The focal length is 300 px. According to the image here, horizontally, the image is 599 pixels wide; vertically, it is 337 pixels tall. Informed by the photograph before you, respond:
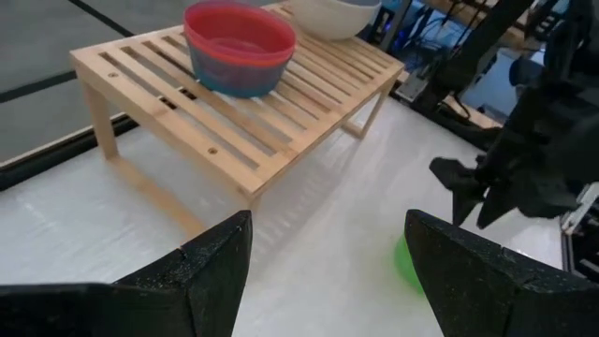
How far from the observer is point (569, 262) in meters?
0.574

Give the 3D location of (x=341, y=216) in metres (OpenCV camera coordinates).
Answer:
(0.063, 0.073, 0.496)

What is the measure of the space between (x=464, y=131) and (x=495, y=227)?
10.86 inches

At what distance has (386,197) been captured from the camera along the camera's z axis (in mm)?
551

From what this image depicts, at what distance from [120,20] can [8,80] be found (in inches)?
39.55

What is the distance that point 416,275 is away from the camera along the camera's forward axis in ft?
1.424

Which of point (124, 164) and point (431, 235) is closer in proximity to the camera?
point (431, 235)

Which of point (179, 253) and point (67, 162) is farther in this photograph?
point (67, 162)

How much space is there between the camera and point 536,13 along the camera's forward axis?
1960mm

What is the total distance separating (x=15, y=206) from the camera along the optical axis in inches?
14.50

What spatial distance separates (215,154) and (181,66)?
0.157 m

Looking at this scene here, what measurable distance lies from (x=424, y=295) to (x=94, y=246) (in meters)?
0.447

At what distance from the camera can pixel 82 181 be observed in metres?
0.415

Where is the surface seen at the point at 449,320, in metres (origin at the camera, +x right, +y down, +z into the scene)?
(0.040, 0.040, 0.081)

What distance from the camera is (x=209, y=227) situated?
422mm

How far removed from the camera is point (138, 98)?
0.973 feet

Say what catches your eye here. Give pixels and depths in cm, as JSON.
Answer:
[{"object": "light-wood shelf", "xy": [234, 111], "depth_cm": 32.1}, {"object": "red bowl", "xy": [241, 42], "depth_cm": 36.3}]

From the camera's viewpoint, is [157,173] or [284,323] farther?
[157,173]
